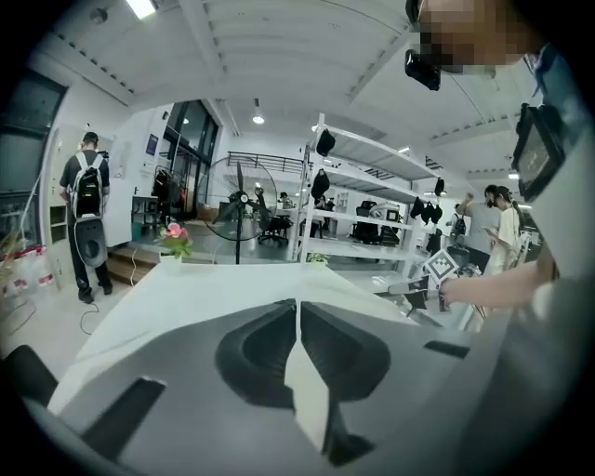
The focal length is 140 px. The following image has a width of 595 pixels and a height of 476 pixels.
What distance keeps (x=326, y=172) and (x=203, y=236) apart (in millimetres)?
2706

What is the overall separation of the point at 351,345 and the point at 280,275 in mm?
465

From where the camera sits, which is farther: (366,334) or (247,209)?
(247,209)

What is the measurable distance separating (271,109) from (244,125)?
6.380 feet

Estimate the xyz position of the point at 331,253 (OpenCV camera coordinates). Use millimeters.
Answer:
(341, 181, 1357)

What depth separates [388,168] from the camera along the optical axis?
5.935 feet

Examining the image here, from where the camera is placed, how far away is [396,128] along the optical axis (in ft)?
5.863

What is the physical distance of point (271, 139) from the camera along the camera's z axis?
20.607 ft

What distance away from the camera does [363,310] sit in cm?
33.1

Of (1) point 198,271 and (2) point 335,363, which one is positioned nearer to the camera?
(2) point 335,363

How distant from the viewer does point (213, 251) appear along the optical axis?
194.2 centimetres

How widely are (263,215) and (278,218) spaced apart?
1289mm

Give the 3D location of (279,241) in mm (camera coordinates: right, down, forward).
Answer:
(-353, 126, 2805)

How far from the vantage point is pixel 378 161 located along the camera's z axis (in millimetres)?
1631

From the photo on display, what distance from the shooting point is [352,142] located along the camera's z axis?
1.310 metres

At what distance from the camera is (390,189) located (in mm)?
1402

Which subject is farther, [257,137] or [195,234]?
[257,137]

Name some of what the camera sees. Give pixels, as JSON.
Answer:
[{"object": "backpack", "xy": [85, 204]}]
